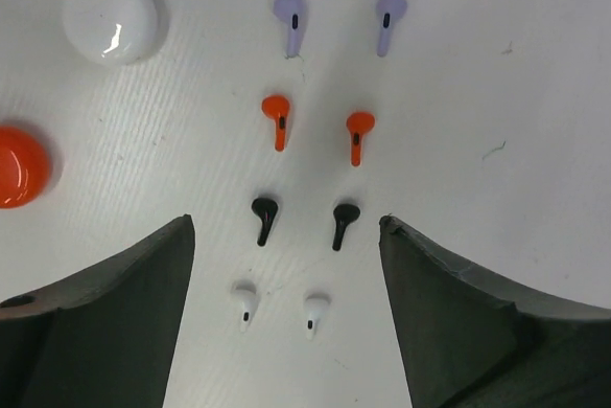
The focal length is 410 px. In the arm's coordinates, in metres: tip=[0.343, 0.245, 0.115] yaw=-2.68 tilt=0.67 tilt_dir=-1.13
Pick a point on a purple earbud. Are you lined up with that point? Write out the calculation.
Purple earbud: at (287, 6)
Spot straight below the gripper: (284, 168)
Gap right in the picture ≈ 0.002 m
Gap up in the picture ≈ 0.092 m
Picture right, in the arm's axes = (cos(yaw), sin(yaw)) = (cos(-2.68), sin(-2.68)) = (-0.895, -0.445)
Picture up, in the arm's axes = (-sin(yaw), cos(yaw)) = (0.445, -0.895)
Move = gap right × picture right + gap up × picture up = 0.002 × (-0.895, -0.445) + 0.092 × (0.445, -0.895) = (0.039, -0.083) m
Goal = tip + move = (0.343, 0.245) + (0.039, -0.083) = (0.382, 0.162) m
Length of the move = √(0.039² + (-0.083)²) = 0.092 m
Lined up (within 0.02 m)? 0.092 ≥ 0.02, so no
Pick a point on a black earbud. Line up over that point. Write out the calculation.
Black earbud: at (264, 207)
Spot straight below the gripper: (284, 168)
Gap right in the picture ≈ -0.012 m
Gap up in the picture ≈ -0.023 m
Picture right, in the arm's axes = (cos(yaw), sin(yaw)) = (cos(-2.68), sin(-2.68)) = (-0.895, -0.445)
Picture up, in the arm's axes = (-sin(yaw), cos(yaw)) = (0.445, -0.895)
Move = gap right × picture right + gap up × picture up = -0.012 × (-0.895, -0.445) + (-0.023) × (0.445, -0.895) = (0.001, 0.026) m
Goal = tip + move = (0.343, 0.245) + (0.001, 0.026) = (0.344, 0.271) m
Length of the move = √(0.001² + 0.026²) = 0.026 m
Lined up before the move (within 0.02 m)? 0.026 ≥ 0.02, so no
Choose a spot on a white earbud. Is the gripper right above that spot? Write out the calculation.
White earbud: at (243, 292)
Spot straight below the gripper: (284, 168)
Gap right in the picture ≈ -0.026 m
Gap up in the picture ≈ -0.081 m
Picture right, in the arm's axes = (cos(yaw), sin(yaw)) = (cos(-2.68), sin(-2.68)) = (-0.895, -0.445)
Picture up, in the arm's axes = (-sin(yaw), cos(yaw)) = (0.445, -0.895)
Move = gap right × picture right + gap up × picture up = -0.026 × (-0.895, -0.445) + (-0.081) × (0.445, -0.895) = (-0.013, 0.084) m
Goal = tip + move = (0.343, 0.245) + (-0.013, 0.084) = (0.330, 0.329) m
Length of the move = √((-0.013)² + 0.084²) = 0.085 m
Lined up (within 0.02 m)? 0.085 ≥ 0.02, so no
